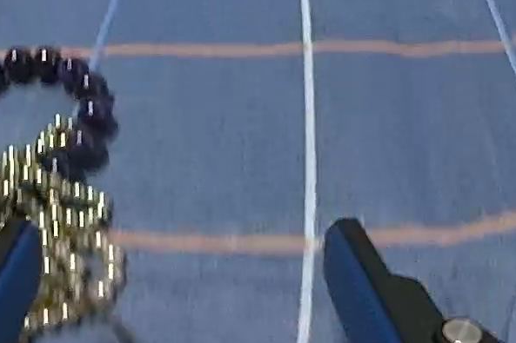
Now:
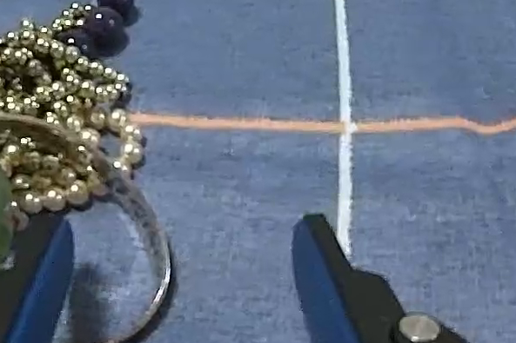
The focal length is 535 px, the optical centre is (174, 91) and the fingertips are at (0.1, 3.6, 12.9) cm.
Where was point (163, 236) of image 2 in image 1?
out of view
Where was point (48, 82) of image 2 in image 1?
[35, 208]
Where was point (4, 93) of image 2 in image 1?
out of view
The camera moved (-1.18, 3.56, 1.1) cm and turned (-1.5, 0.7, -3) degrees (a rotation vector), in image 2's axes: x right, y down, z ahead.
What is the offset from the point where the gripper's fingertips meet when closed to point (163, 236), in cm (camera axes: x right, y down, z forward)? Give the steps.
Same point in image 1: out of view, so can't triangulate
Depth by eye ≈ 13.0 cm
Right of the camera = (x - centre x) × depth / focal length = (163 - 174) × 13.0 / 535 = -0.3 cm
Down from the camera = (y - centre y) × depth / focal length = (236 - 91) × 13.0 / 535 = 3.5 cm
Offset = (right, down, depth) - fingertips = (-0.3, 3.5, 13.0) - (0.1, 3.6, 12.9) = (-0.4, -0.1, 0.1) cm
Would closing now pinch that exact spot? yes
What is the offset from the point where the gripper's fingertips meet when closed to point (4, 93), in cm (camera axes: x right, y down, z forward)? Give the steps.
Same point in image 1: out of view, so can't triangulate
Depth by eye ≈ 15.8 cm
Right of the camera ≈ -5.2 cm
Down from the camera ≈ 0.0 cm
Offset = (right, down, depth) - fingertips = (-5.2, 0.0, 15.8) - (0.1, 3.6, 12.9) = (-5.3, -3.6, 2.9) cm
Would closing now pinch that exact spot? no
